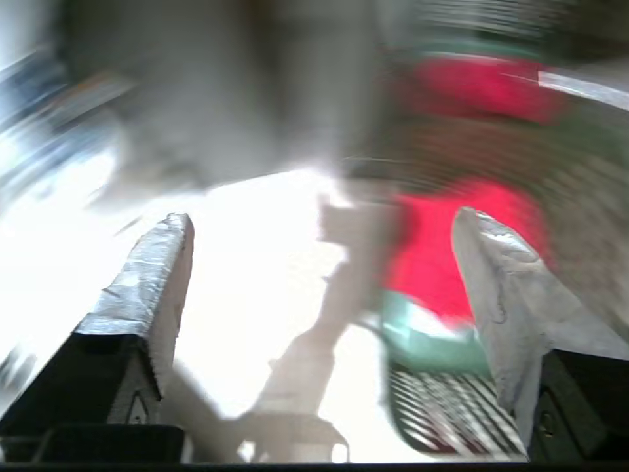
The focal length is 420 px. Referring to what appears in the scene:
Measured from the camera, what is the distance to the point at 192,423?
2.588 feet

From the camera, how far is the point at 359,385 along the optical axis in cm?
78.8

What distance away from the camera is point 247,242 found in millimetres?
815

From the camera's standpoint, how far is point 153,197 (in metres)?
0.802

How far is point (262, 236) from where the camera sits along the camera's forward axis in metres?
0.815

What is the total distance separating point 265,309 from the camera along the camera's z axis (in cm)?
80.4

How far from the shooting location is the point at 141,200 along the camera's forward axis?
0.800 m

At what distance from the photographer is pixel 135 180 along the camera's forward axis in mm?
707

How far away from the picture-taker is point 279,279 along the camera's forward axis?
2.661 ft
